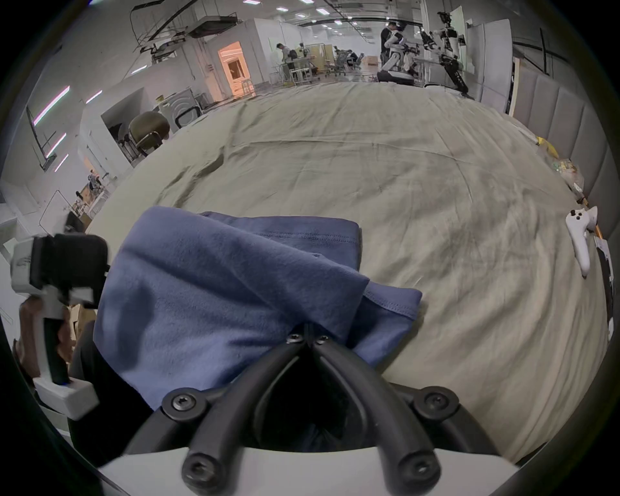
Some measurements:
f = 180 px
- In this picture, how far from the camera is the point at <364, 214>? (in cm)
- About 15.5 centimeters from the camera.
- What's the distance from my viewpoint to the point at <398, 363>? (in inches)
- It's about 3.5 inches away.
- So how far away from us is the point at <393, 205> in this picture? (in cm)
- Looks like 15.5 centimeters.
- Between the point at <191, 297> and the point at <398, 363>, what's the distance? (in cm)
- I get 15.2 centimeters.
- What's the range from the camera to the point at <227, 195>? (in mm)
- Roughly 208 millimeters from the viewpoint.
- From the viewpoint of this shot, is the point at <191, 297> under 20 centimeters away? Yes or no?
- yes
